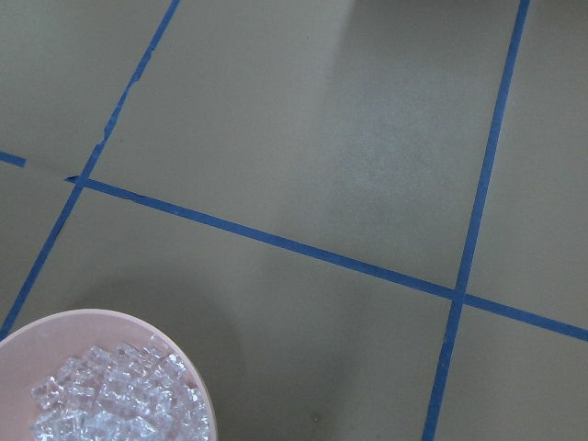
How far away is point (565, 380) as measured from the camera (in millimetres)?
371

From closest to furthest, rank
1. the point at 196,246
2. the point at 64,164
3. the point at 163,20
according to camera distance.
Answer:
the point at 196,246, the point at 64,164, the point at 163,20

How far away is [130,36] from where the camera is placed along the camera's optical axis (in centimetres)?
51.1

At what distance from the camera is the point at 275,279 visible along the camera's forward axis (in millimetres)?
412

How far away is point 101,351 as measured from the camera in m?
0.37

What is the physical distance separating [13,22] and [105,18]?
0.393ft

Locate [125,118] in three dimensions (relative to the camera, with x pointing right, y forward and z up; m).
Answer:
(-0.190, 0.476, 0.113)

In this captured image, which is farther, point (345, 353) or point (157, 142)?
point (157, 142)

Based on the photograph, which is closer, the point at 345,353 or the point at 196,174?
the point at 345,353

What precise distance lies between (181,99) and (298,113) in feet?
0.44

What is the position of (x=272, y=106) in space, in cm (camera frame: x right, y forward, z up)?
(-2.5, 47.0, 12.5)

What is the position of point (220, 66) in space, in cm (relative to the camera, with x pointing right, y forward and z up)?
(-8.7, 49.0, 17.6)

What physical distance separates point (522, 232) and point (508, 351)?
0.11 metres

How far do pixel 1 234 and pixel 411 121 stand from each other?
0.45 metres

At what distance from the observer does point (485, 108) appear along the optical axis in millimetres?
454

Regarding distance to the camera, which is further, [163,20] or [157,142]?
[163,20]

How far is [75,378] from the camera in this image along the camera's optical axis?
14.20 inches

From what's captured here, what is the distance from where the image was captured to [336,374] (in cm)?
38.2

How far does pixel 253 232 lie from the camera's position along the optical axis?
42.7cm

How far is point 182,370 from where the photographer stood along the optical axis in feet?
1.15

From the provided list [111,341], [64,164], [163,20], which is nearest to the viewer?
[111,341]

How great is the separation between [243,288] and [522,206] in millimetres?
286

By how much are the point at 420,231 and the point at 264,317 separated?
0.569 feet
